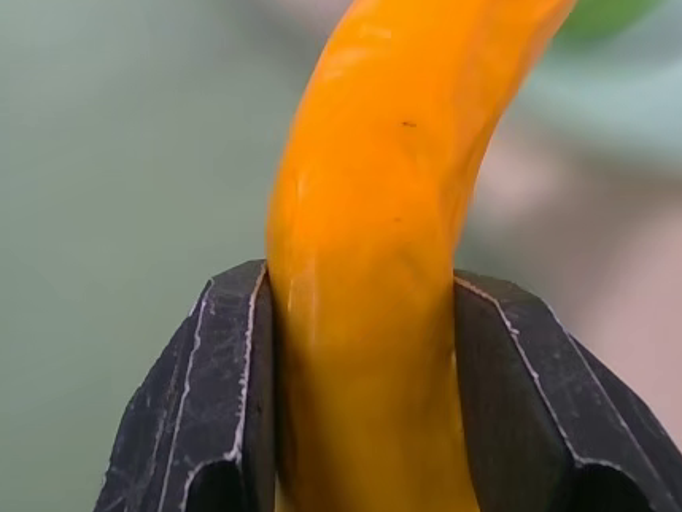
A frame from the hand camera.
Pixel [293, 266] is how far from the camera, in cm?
8.2 centimeters
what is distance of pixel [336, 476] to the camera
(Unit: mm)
81 millimeters
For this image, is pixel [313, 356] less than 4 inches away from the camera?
yes
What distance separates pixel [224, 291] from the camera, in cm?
8.0 centimeters
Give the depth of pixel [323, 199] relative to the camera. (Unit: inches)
3.3 inches
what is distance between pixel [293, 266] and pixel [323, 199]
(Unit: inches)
0.4 inches
